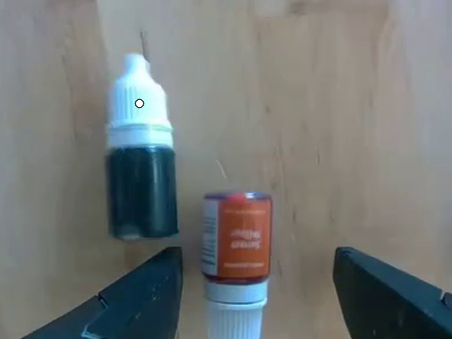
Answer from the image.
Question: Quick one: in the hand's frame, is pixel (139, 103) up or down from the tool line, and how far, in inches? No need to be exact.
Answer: up by 2 in

